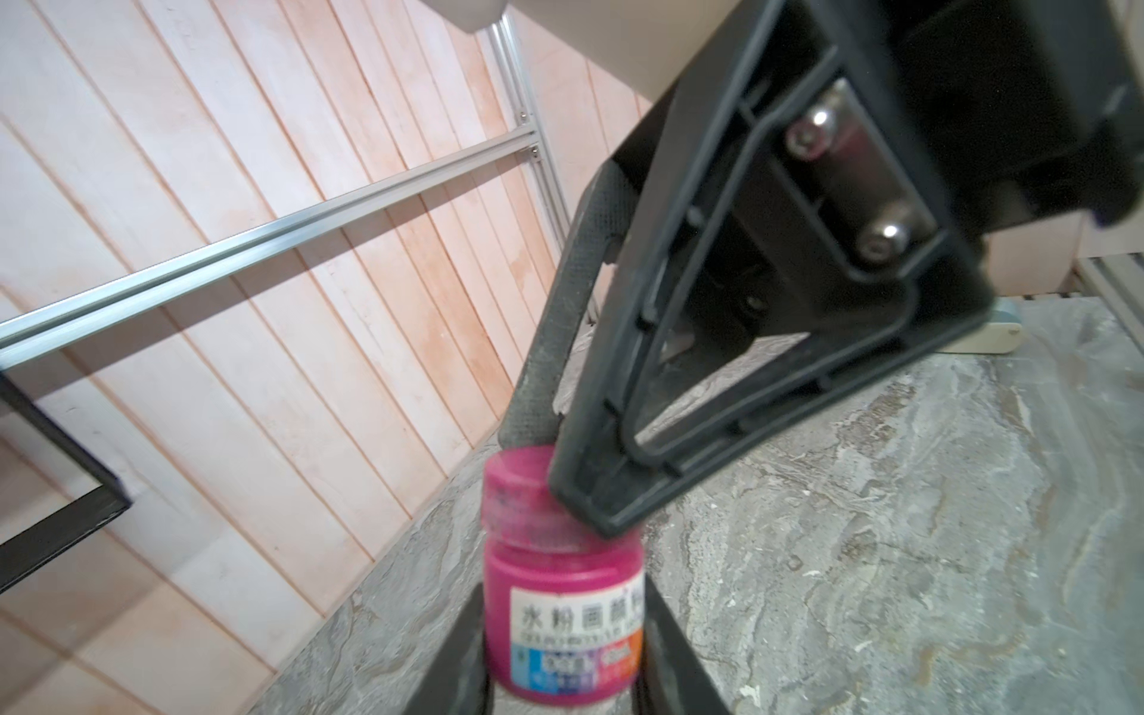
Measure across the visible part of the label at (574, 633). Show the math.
Real size: about 2.4 cm
Opposite edges: (510, 635), (641, 631)
Size in the image = sqrt((641 - 510)^2 + (635 - 631)^2) = 131 px
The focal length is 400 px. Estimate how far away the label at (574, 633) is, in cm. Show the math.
Distance = focal length * real size / size in the image = 400 * 2.4 / 131 = 7.3 cm
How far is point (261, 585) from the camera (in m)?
0.44
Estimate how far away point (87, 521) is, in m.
0.27
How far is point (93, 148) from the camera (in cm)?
35.1
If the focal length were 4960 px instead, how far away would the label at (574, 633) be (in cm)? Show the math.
Distance = focal length * real size / size in the image = 4960 * 2.4 / 131 = 90.9 cm
